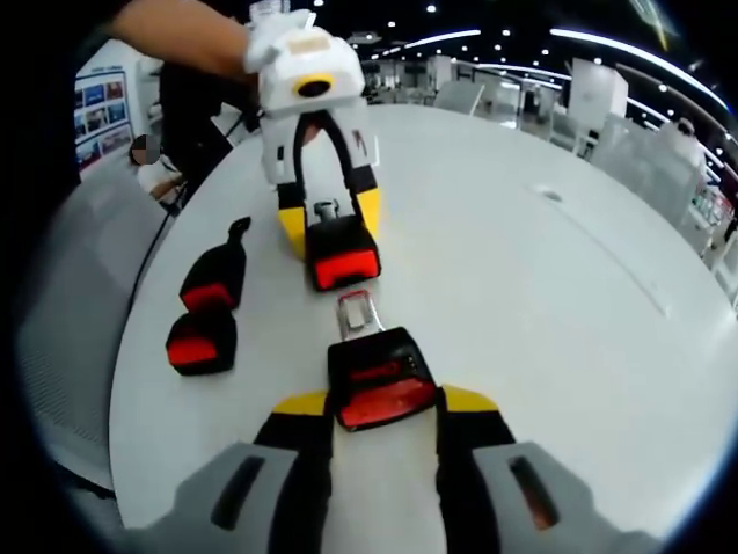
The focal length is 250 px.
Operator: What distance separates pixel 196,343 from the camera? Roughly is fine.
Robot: Roughly 12 centimetres from the viewpoint.
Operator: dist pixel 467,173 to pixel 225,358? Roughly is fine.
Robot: Roughly 40 centimetres.
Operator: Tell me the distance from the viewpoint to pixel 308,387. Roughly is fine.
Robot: Approximately 13 centimetres.
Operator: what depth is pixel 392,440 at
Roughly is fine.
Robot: That's 11 centimetres.
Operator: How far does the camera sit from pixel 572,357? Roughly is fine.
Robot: Approximately 12 centimetres.
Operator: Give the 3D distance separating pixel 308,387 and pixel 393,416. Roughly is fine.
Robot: That's roughly 6 centimetres.
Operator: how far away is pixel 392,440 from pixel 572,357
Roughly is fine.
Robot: 14 centimetres
